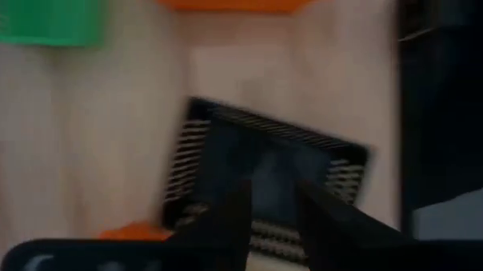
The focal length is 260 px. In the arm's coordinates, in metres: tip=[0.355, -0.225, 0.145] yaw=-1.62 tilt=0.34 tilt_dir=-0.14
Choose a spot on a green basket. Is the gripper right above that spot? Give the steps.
Green basket: at (44, 22)
Spot straight below the gripper: (259, 164)
Error right in the image: about -0.201 m
Error up in the image: about 0.134 m
Image right, in the arm's axes = (cos(yaw), sin(yaw)) = (cos(-1.62), sin(-1.62)) = (-0.049, -0.999)
Image up, in the arm's axes = (-sin(yaw), cos(yaw)) = (0.999, -0.049)
Move = error right * image right + error up * image up = -0.201 * (-0.049, -0.999) + 0.134 * (0.999, -0.049) = (0.144, 0.194) m
Goal = tip + move = (0.355, -0.225) + (0.144, 0.194) = (0.499, -0.031) m
Distance to move = sqrt(0.144^2 + 0.194^2) = 0.242 m
Lined up (within 0.02 m)? 0.242 >= 0.02, so no
